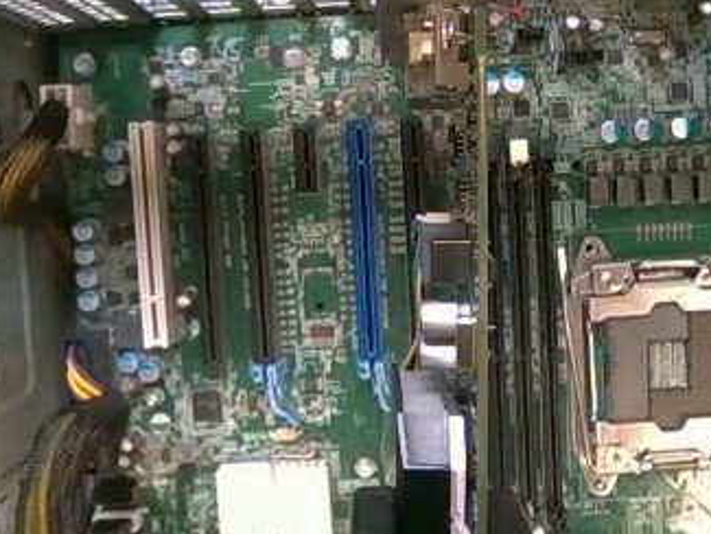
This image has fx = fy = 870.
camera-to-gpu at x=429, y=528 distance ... 14 centimeters
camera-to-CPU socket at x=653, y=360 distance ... 33 centimeters
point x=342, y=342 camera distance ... 34 centimeters
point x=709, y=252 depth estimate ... 33 centimeters
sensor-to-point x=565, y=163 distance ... 33 centimeters
